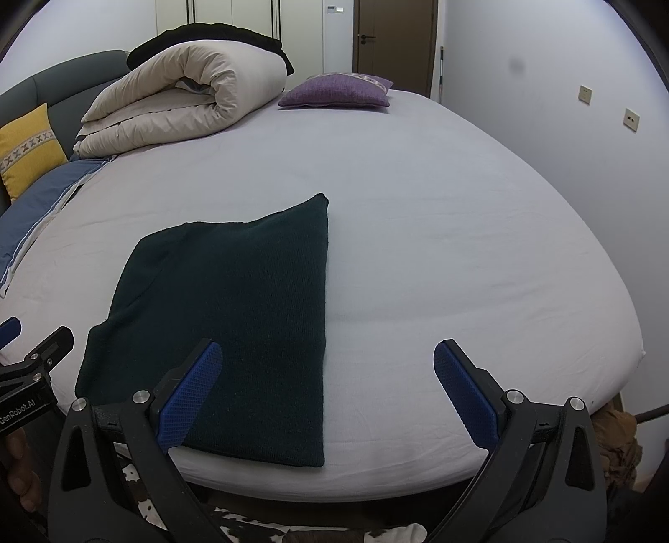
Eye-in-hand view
Relative to the camera, the spot at pixel x=474, y=455 sits at a depth of fifteen centimetres.
The distance between the lens and the spot at pixel x=194, y=249 is twenty-seven centimetres.
The spot at pixel x=281, y=104 is at a depth of eighty-five centimetres.
In the real scene, the spot at pixel x=281, y=104 and the spot at pixel x=194, y=249 are separated by eighty-five centimetres, point to point.
Comparing how far the spot at pixel x=333, y=150 and the spot at pixel x=212, y=359 are from the camera, the farther is the spot at pixel x=333, y=150.
Judging by eye, the spot at pixel x=542, y=341 is twenty-one centimetres from the camera.
From the lens, the spot at pixel x=347, y=405 is about nineteen centimetres away.
